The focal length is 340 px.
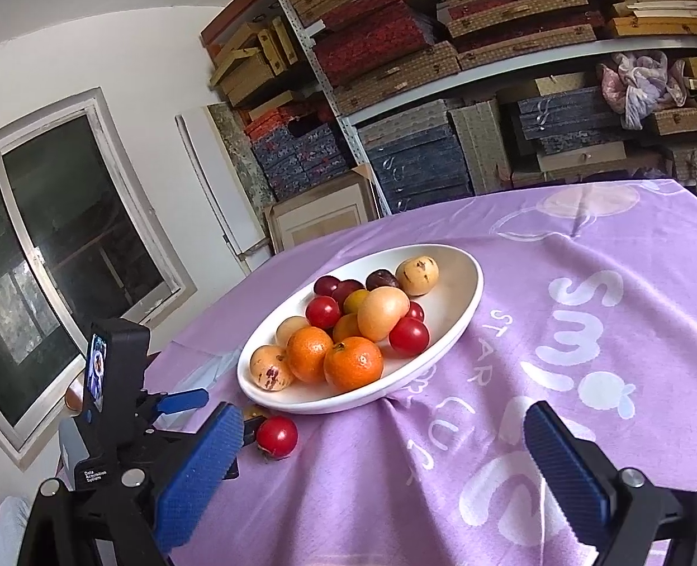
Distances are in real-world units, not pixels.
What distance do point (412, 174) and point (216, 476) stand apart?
143.8 cm

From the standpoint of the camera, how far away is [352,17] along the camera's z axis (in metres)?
0.97

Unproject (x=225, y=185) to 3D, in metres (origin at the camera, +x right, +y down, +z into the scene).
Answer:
(-0.644, -0.511, 1.661)

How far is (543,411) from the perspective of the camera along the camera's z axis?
0.09m

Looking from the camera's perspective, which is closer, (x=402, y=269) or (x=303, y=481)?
(x=303, y=481)

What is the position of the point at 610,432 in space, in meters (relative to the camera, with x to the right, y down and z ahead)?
(0.144, 0.081, 0.135)

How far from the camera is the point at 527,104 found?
3.285ft

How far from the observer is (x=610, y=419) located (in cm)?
14.2

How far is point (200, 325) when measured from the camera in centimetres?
67.3

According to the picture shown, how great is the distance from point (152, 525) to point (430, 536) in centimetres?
14.2

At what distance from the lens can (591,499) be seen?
0.173 ft

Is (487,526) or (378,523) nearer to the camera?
(487,526)

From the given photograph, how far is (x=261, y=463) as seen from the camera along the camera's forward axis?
246 millimetres

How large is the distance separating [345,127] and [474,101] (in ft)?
1.84

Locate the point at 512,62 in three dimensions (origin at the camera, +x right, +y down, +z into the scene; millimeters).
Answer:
(550, -798, 930)

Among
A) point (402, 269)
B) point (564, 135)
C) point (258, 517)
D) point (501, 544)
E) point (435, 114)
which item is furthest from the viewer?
point (435, 114)

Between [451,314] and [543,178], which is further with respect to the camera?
[543,178]

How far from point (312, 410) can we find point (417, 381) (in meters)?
0.08

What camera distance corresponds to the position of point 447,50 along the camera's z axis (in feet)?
3.31

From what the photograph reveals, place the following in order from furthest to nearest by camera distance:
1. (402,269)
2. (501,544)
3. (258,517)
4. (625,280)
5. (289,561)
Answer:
(402,269) → (625,280) → (258,517) → (289,561) → (501,544)

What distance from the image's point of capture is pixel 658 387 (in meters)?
0.14

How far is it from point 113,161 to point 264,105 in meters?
0.84

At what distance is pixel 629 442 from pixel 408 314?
0.20 meters
